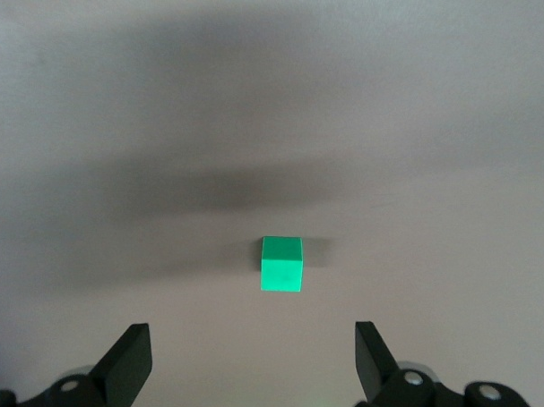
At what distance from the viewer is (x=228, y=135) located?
0.926 feet

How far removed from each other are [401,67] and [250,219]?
176 millimetres

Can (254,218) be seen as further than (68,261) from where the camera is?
No

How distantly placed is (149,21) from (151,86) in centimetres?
4.5

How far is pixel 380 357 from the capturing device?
11.7 cm

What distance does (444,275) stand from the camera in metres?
0.342

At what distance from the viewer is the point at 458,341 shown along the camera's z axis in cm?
38.8

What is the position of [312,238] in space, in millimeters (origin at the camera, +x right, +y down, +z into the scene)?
(38, 33, 328)

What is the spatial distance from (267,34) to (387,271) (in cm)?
24.3

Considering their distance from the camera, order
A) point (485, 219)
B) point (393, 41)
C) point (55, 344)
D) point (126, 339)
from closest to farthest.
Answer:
1. point (126, 339)
2. point (393, 41)
3. point (485, 219)
4. point (55, 344)

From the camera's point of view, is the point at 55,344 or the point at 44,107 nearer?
the point at 44,107

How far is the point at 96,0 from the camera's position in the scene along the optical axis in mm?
238

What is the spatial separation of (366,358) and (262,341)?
0.956 feet

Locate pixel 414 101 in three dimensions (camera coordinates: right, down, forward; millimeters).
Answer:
(109, -78, 262)

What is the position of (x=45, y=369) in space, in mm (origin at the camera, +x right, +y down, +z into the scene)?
(-287, 211, 440)

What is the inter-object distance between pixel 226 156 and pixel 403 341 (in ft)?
0.949

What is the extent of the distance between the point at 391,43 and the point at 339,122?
66 mm

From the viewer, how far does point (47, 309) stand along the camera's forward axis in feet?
1.271

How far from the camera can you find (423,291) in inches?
13.92

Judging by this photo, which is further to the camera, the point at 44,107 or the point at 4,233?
the point at 4,233

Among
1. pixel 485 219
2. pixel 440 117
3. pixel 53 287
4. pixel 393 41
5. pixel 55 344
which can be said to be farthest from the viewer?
pixel 55 344

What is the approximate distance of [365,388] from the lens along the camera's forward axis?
5.11 inches

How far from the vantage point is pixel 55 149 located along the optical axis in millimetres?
294
